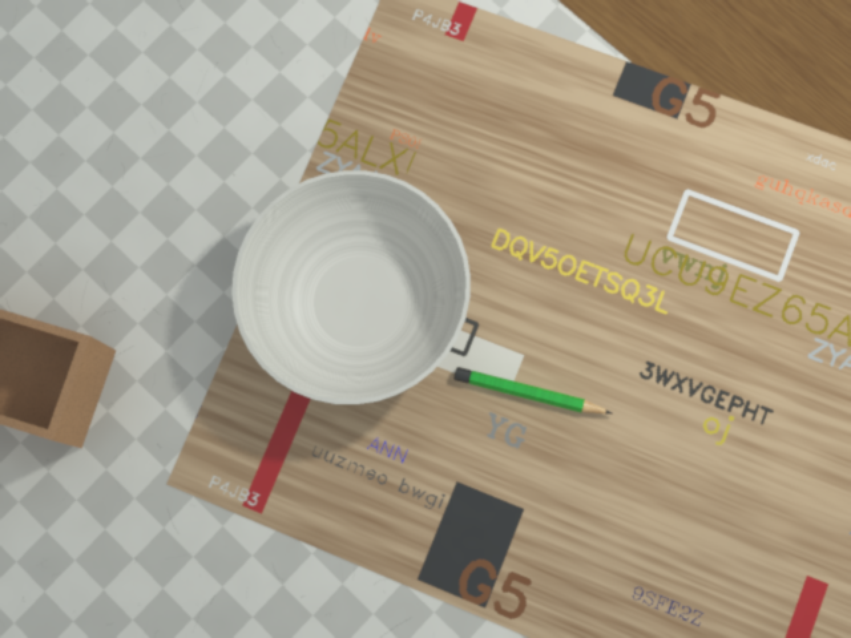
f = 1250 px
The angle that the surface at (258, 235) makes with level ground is 71°.
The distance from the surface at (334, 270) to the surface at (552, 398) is 187 millimetres.
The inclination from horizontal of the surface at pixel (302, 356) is 46°.
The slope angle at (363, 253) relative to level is 10°.
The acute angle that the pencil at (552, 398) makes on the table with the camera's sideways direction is 15°.
